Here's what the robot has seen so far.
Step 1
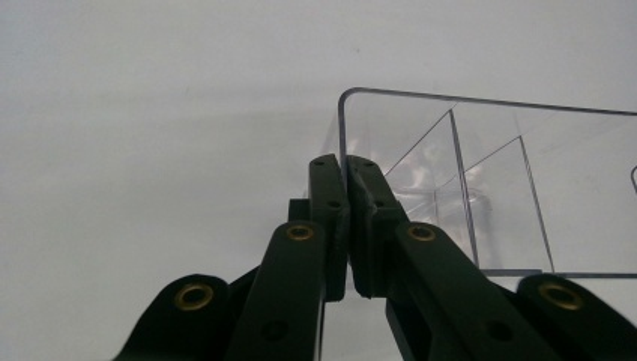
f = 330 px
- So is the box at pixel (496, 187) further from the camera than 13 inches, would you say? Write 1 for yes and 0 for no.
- 0
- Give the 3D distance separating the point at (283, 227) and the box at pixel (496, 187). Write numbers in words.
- eight inches
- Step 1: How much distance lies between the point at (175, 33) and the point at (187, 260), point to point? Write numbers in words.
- six inches
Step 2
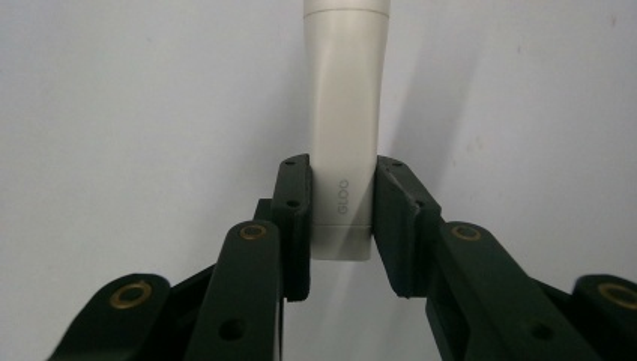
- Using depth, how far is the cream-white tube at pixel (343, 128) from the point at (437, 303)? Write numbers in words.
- two inches
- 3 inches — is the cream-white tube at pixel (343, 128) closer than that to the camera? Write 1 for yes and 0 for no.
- 0
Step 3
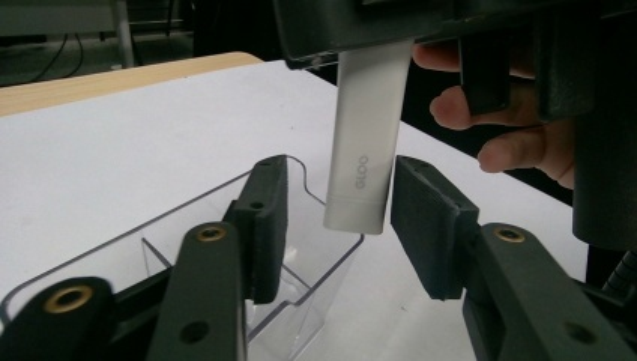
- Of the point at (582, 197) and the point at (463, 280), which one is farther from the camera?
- the point at (582, 197)
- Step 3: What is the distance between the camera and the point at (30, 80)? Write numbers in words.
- fifty-five inches
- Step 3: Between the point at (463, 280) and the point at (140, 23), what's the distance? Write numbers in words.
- ninety-four inches
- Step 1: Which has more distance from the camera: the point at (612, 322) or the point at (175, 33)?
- the point at (175, 33)
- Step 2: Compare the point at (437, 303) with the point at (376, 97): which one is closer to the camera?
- the point at (437, 303)
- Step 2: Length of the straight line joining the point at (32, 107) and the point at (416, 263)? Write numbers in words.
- nine inches
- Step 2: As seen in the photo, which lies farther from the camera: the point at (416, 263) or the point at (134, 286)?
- the point at (416, 263)
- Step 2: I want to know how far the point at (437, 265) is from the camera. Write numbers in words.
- three inches
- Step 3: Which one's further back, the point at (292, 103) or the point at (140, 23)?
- the point at (140, 23)
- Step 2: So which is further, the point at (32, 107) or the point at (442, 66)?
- the point at (32, 107)
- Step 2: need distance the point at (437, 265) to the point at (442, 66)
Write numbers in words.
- five inches
